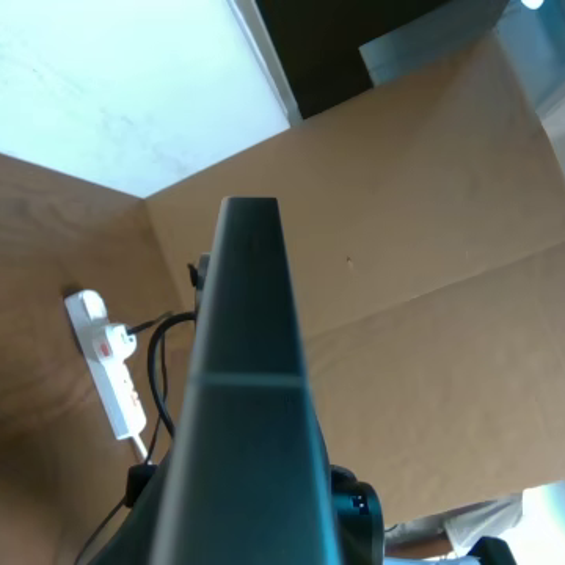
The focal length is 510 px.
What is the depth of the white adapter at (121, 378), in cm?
69.9
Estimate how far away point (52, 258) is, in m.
0.698
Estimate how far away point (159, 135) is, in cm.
82.4
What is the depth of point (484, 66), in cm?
93.3
